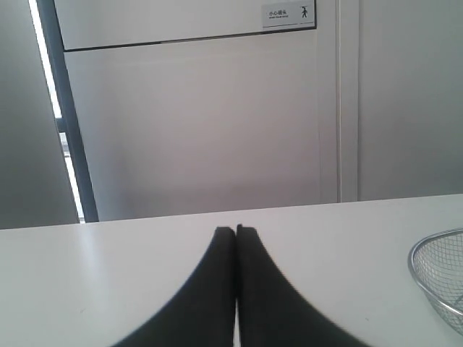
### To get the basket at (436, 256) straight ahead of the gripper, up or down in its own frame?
down

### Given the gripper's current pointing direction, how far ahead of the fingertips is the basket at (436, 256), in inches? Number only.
10.9

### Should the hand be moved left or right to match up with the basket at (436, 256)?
right

